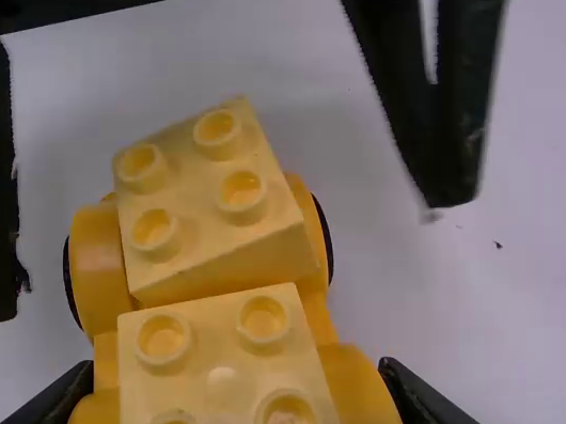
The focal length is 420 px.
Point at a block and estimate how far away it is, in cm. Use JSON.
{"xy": [225, 396], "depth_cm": 6.3}
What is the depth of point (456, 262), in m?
0.120
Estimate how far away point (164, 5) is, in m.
0.221
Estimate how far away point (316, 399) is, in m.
0.062
